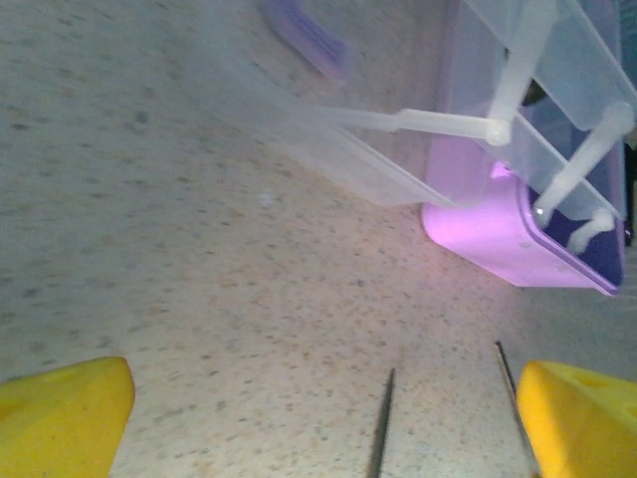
From the viewpoint of this photo, pixel (240, 229) is 17.9cm away.
Pixel (476, 193) lies at roughly 20.9cm from the camera.
Pixel (353, 54) lies at a distance from pixel (476, 193) of about 11.3cm.
From the camera's viewpoint, the closer of pixel (489, 342) and pixel (275, 426) is pixel (275, 426).
Along the camera's viewing axis, pixel (36, 425) is 6.5cm out.
From the lens, pixel (617, 298) is about 47.5cm away.
